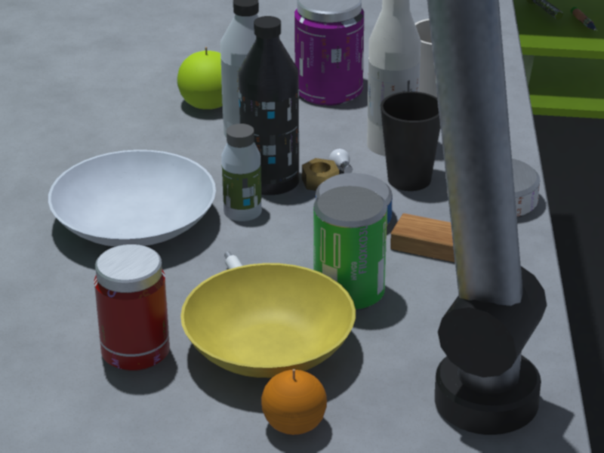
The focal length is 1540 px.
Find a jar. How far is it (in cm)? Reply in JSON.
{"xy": [329, 50], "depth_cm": 188.3}
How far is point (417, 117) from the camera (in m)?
1.770
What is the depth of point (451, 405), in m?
1.408
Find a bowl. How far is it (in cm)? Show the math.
Position in the image: (267, 318)
Edge pixels: (181, 320), (354, 320)
Span in the image = 354 - 181 = 173 px
Actual span ~ 16.8 cm
Distance from the camera = focal length * actual span / span in the image = 1540 * 16.8 / 173 = 149.5 cm
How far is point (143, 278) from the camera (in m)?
1.435
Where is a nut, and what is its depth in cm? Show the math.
Position in the image: (318, 172)
Edge pixels: (303, 180), (335, 164)
Span in the image = sqrt((335 - 303)**2 + (180 - 164)**2) = 36 px
Actual span ~ 4.4 cm
Distance from the camera = focal length * actual span / span in the image = 1540 * 4.4 / 36 = 188.2 cm
